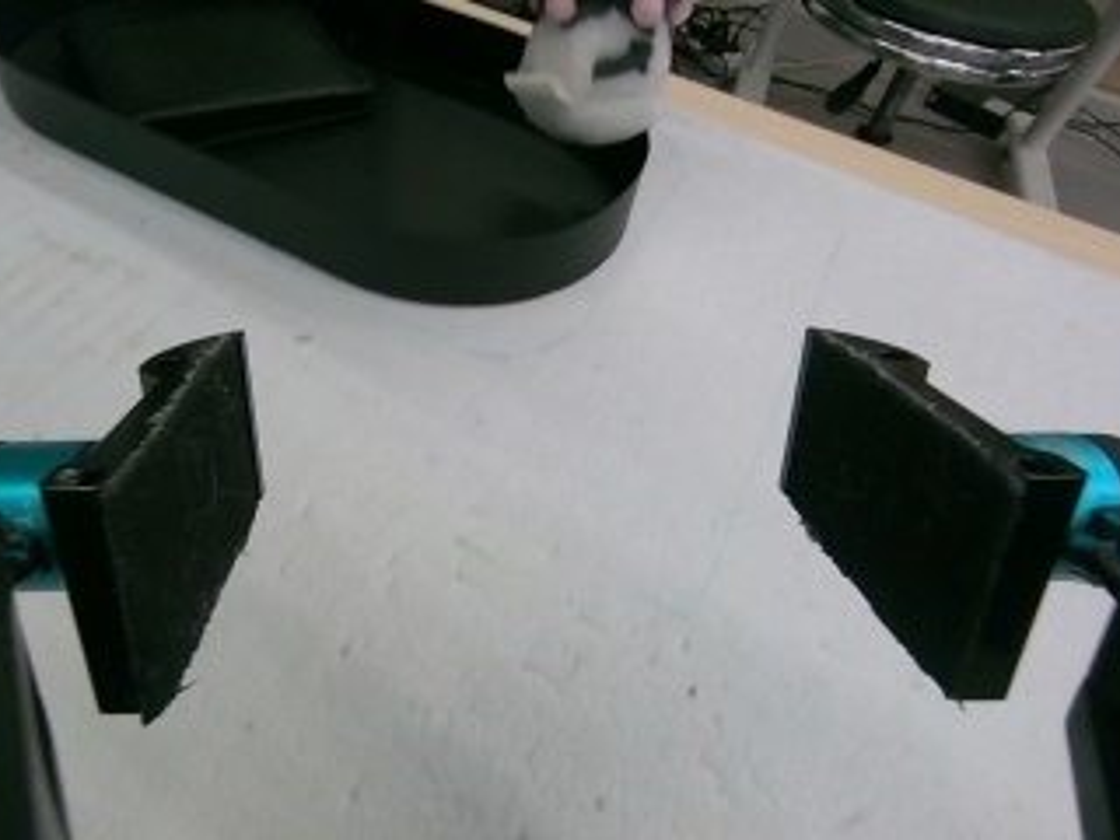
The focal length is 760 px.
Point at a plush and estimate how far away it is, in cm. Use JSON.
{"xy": [589, 78], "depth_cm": 27.2}
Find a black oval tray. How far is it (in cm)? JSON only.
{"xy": [428, 201], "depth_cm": 30.6}
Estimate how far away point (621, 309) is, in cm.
27.7
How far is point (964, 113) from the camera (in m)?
1.771
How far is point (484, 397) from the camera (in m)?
0.245
